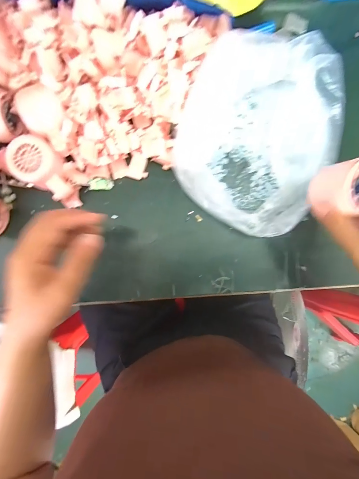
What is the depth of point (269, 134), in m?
0.270
